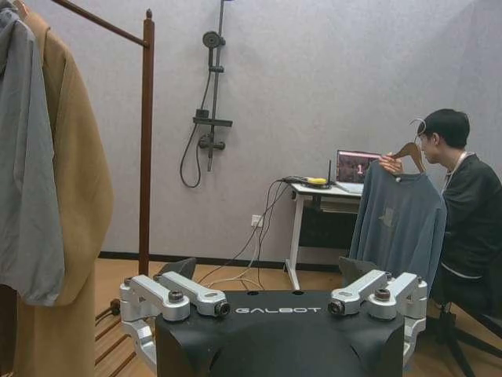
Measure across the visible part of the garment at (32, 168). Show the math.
Actual size ≈ 58.4 cm
Edge pixels: (32, 33), (32, 304)
Size in the image = 304 − 33 = 271 px
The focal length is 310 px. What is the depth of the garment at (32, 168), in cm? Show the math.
Distance from the camera = focal length × actual size ÷ size in the image = 310 × 58.4 ÷ 271 = 66.8 cm
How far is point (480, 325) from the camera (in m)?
1.94
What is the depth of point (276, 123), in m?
2.28
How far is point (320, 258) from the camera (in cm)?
249.3
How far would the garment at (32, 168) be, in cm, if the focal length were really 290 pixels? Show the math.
Distance from the camera = focal length × actual size ÷ size in the image = 290 × 58.4 ÷ 271 = 62.5 cm
